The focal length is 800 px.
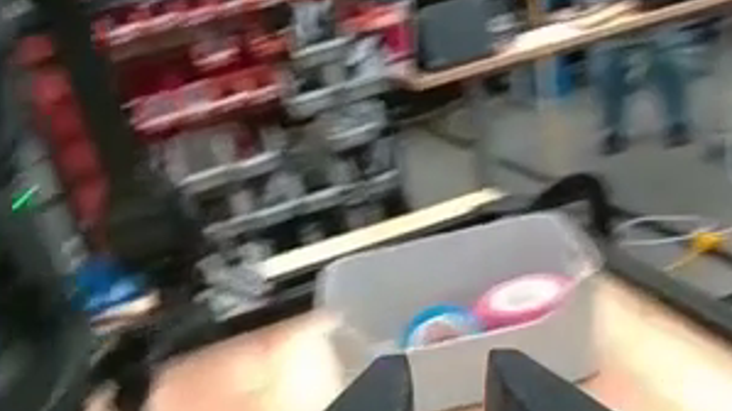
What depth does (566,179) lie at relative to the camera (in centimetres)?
81.5

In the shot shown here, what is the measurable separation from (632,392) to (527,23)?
2.23m

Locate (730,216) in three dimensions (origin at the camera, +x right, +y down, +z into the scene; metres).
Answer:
(1.297, 0.041, 2.813)

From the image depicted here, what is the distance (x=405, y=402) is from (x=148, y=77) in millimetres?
2463

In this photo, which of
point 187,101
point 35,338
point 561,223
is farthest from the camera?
point 187,101

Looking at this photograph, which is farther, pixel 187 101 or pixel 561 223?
pixel 187 101

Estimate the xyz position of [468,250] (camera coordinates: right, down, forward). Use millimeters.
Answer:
(83, 37, 644)

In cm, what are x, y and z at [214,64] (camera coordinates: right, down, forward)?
(-45.3, -41.8, 240.2)

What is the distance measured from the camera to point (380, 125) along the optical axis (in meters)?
2.47

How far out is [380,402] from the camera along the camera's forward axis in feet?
0.28

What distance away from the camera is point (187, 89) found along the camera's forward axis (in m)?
2.43

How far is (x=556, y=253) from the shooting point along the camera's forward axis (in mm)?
619

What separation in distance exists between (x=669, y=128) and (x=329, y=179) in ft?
6.56

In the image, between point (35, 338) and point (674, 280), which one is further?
point (674, 280)

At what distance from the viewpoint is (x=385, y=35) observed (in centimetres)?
254.1

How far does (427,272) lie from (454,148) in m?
3.56

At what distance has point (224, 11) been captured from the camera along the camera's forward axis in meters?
2.31

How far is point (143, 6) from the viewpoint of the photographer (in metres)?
2.32

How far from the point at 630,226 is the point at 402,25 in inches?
46.72

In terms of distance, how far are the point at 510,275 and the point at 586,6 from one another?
2.50 meters

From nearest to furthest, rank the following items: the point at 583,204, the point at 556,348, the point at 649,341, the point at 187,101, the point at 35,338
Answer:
the point at 35,338 < the point at 556,348 < the point at 649,341 < the point at 583,204 < the point at 187,101

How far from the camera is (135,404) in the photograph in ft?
1.49
